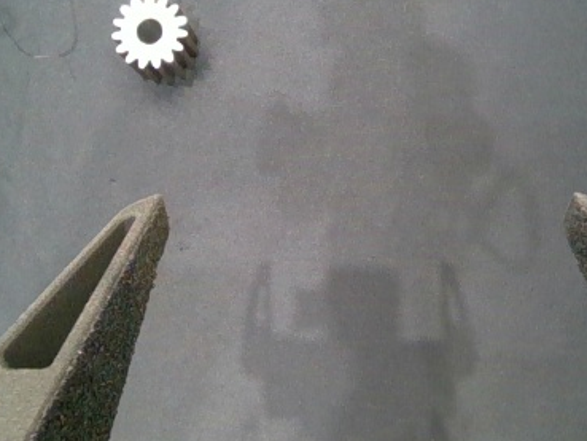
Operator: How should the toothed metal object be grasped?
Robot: Gently, by its opposite outer sides.
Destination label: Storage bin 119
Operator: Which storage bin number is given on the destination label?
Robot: The destination label gives storage bin number 119.
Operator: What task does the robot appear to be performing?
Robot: The robot appears to be positioning its open gripper to pick up a small metal gear.
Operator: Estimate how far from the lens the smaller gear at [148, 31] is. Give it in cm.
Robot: Depth: 29.8 cm.
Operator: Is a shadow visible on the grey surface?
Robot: Yes, a shadow is visible on the grey surface.
